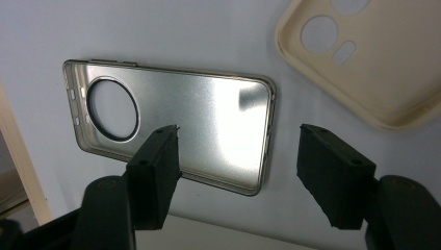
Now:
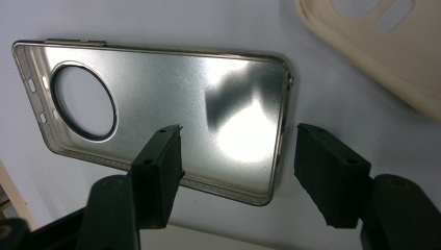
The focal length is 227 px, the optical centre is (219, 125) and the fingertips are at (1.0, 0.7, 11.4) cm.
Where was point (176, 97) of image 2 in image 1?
[188, 107]
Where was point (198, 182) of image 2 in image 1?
[201, 177]
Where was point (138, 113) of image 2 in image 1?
[157, 118]
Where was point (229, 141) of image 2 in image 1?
[227, 142]
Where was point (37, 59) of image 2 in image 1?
[79, 74]
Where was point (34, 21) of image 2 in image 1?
[82, 45]
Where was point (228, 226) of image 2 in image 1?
[225, 216]
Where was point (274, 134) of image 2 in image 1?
[261, 136]
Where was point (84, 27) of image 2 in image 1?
[119, 51]
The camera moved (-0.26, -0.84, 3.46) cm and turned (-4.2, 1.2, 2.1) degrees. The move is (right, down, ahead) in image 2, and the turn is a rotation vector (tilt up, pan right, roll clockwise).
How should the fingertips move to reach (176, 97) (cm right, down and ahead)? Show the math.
Match in image 1: (188, 107)
Lens distortion: small
Without the rotation = (188, 107) rotated by (4.2, -1.2, -2.1) degrees = (182, 91)
Disparity in x = 182 - 176 = 6 px, too small to triangulate
Depth ≈ 12.7 cm
Right of the camera = (x - centre x) * depth / focal length = (176 - 219) * 12.7 / 227 = -2.4 cm
Down from the camera = (y - centre y) * depth / focal length = (97 - 125) * 12.7 / 227 = -1.6 cm
From the fingertips = (right, down, depth) - fingertips = (-2.4, -1.6, 12.7) - (1.0, 0.7, 11.4) = (-3.4, -2.3, 1.3) cm
Between the fingers? no
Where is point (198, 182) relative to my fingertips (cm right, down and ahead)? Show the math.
Match in image 1: (201, 177)
Lens distortion: small
Without the rotation = (201, 177) rotated by (4.2, -1.2, -2.1) degrees = (198, 161)
Disparity in y = 161 - 182 = -21 px
Pixels from centre = 161 - 125 = 36 px
Depth = (focal length * move down - pixels from centre * move ahead) / disparity = (227 * (-0.84) - 36 * 3.46) / (-21) = (-190.68 - 124.56) / (-21) = -315.24 / (-21) = 15.0 cm
Right of the camera = (x - centre x) * depth / focal length = (198 - 219) * 15.0 / 227 = -1.4 cm
Down from the camera = (y - centre y) * depth / focal length = (182 - 125) * 15.0 / 227 = 3.8 cm
From the fingertips = (right, down, depth) - fingertips = (-1.4, 3.8, 15.0) - (1.0, 0.7, 11.4) = (-2.4, 3.1, 3.6) cm
Between the fingers? no
